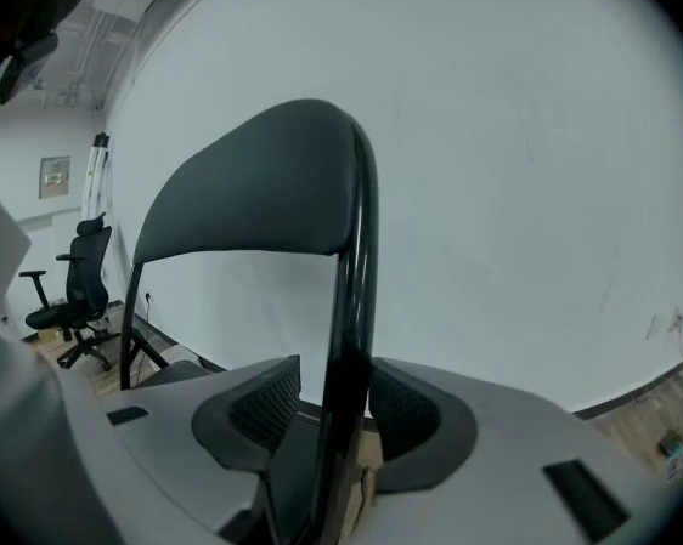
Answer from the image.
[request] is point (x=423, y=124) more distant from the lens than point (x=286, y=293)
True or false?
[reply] false
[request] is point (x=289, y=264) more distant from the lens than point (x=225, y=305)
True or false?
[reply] false
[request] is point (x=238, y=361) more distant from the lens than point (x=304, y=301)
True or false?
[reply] true
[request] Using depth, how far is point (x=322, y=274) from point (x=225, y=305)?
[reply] 372 mm
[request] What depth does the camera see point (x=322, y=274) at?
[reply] 388 mm
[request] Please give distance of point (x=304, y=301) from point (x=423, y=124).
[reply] 432 mm
